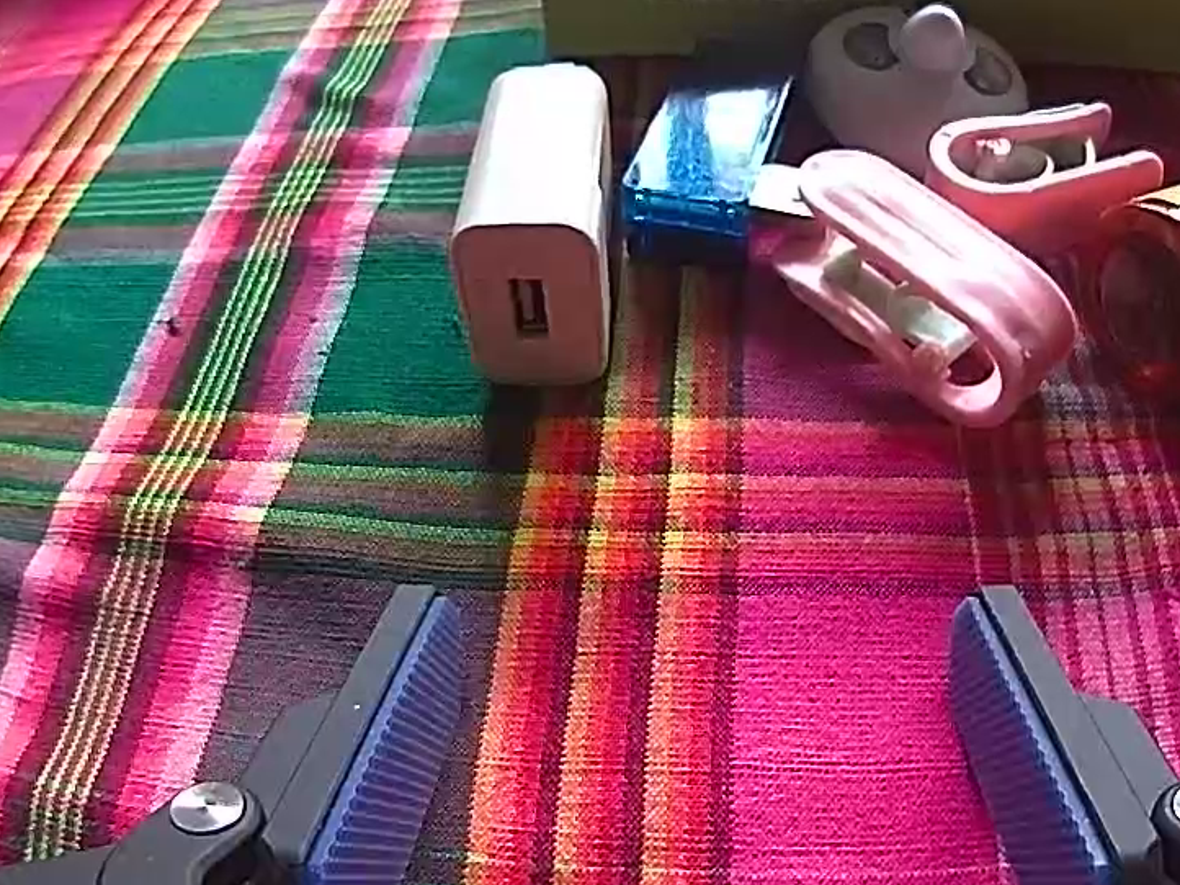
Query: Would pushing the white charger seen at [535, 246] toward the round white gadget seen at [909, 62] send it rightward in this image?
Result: yes
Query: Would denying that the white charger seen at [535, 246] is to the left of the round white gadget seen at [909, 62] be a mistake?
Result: yes
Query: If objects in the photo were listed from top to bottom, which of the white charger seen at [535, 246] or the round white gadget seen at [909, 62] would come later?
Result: the white charger
